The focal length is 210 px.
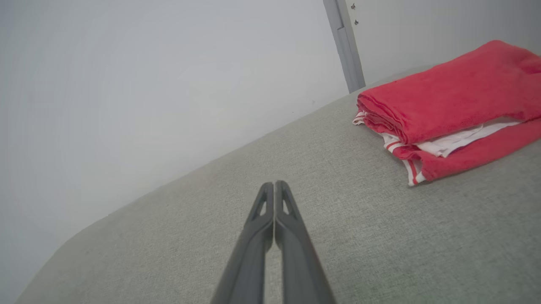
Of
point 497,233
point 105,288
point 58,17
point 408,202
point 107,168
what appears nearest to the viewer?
point 497,233

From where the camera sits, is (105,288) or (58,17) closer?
(105,288)

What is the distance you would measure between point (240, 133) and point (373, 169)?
0.47 metres

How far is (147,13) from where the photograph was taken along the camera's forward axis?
473 millimetres

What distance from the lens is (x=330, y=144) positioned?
305 millimetres

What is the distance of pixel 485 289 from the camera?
0.12m

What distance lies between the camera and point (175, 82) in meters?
0.56

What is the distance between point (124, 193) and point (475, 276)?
0.84 m

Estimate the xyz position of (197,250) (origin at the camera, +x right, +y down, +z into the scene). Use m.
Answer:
(-0.092, 0.124, 0.260)

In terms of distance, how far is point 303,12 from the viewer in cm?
52.2

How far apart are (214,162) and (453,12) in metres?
0.79

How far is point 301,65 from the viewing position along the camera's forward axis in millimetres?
582

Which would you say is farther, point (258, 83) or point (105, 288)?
point (258, 83)

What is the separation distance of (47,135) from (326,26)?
2.743 ft

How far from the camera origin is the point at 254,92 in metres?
0.60

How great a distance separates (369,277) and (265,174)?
190mm

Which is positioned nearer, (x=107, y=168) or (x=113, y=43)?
(x=113, y=43)

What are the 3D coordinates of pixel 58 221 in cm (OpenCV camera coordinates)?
(-75.6, 24.6, 70.7)

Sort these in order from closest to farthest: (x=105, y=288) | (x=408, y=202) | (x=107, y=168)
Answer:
(x=408, y=202), (x=105, y=288), (x=107, y=168)

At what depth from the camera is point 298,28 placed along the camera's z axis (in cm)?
53.8

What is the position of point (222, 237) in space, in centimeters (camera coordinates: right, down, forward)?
(-6.0, 10.7, 25.7)

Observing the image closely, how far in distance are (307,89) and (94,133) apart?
0.63 meters

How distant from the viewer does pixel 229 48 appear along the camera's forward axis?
537 millimetres
